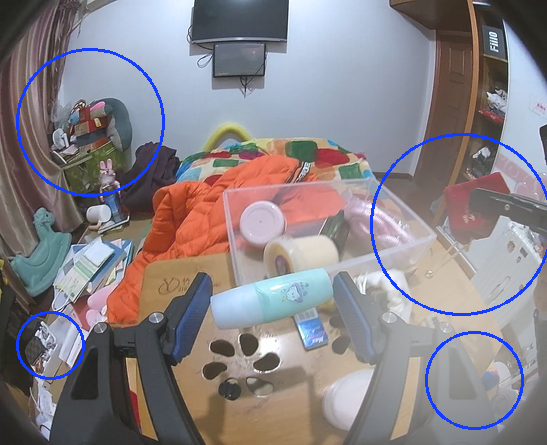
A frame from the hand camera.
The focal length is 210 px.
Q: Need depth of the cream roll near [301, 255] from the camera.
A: 20.2 cm from the camera.
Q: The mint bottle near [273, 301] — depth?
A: About 10.7 cm from the camera.
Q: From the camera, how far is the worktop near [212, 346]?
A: 18.5 cm, roughly.
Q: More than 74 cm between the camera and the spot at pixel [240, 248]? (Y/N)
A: N.
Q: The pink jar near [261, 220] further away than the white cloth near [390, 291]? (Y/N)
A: Y.
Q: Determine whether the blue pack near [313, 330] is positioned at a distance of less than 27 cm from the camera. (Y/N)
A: Y.
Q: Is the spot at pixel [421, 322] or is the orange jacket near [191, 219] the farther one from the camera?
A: The orange jacket near [191, 219] is further away.
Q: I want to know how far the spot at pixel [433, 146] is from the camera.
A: That's 173.6 cm.
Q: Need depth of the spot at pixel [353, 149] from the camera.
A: I'd say 194.6 cm.
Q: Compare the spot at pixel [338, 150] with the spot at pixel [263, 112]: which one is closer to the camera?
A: Pretty sure it's the spot at pixel [338, 150].
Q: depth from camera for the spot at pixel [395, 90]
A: About 156.2 cm.
